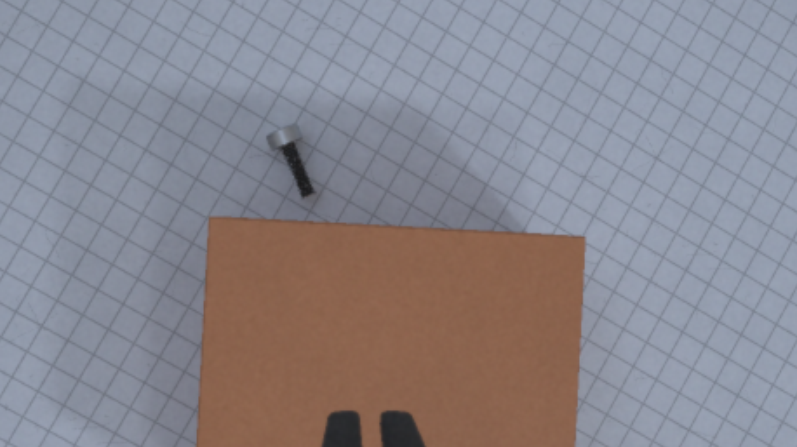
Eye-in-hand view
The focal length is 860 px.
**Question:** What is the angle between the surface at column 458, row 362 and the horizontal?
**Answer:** 0°

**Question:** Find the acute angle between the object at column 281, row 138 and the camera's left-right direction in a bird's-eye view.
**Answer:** 67°

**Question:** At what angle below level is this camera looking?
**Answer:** 81°

